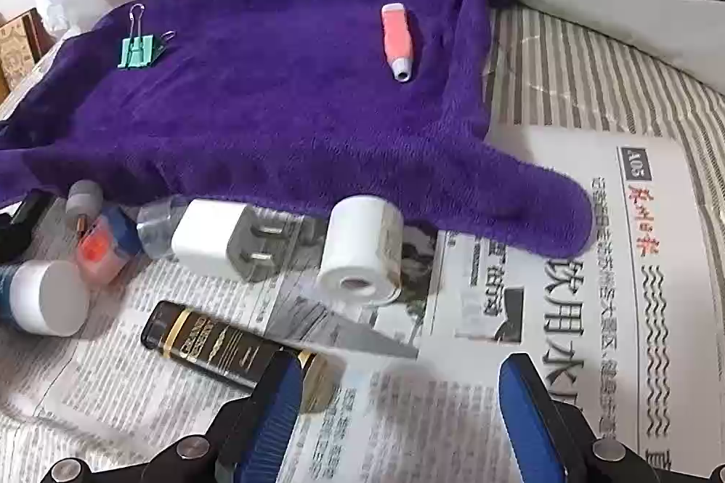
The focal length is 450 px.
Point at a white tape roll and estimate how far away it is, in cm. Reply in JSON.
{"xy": [358, 256], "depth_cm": 15.0}
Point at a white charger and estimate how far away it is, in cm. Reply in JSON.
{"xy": [218, 237], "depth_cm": 16.4}
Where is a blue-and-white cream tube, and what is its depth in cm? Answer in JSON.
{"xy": [29, 295], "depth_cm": 14.8}
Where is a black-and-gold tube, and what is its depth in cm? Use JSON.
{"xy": [224, 346], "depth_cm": 15.4}
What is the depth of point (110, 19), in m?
0.312
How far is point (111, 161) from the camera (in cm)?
19.1
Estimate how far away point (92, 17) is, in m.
0.372
